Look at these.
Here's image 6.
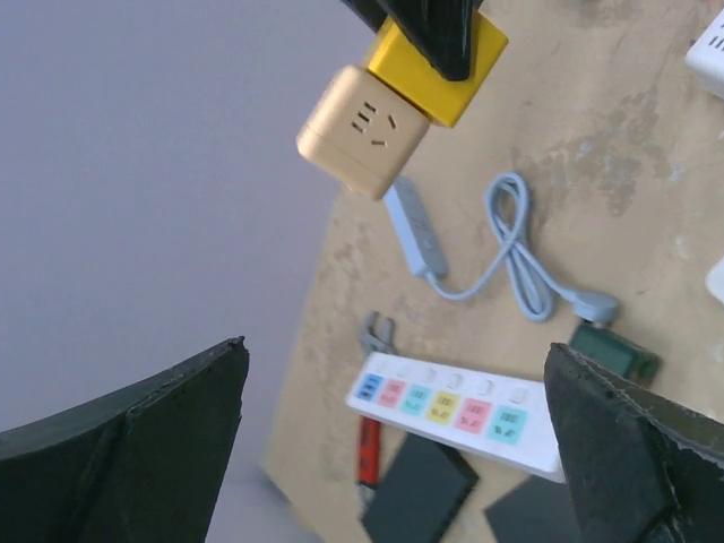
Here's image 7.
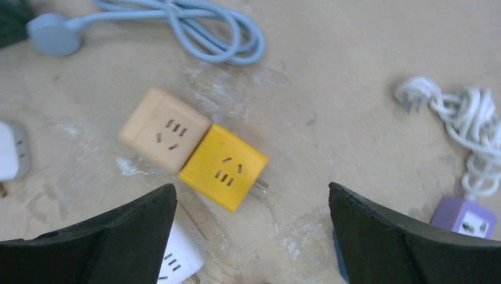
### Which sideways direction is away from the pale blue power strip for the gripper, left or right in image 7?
Right.

